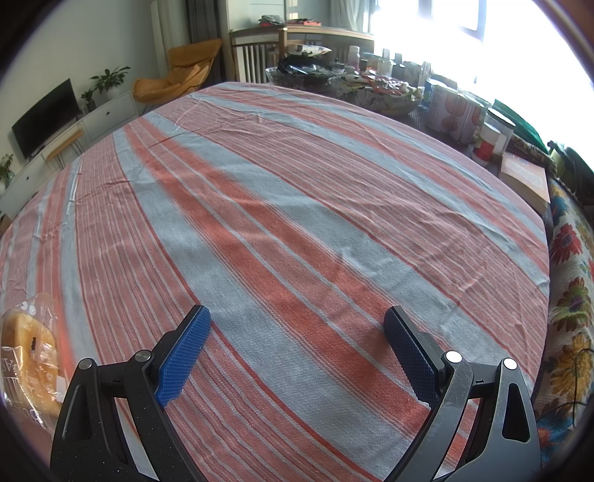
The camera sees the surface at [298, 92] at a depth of 35 cm.
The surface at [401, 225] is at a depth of 15 cm.
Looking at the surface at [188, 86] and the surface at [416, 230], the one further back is the surface at [188, 86].
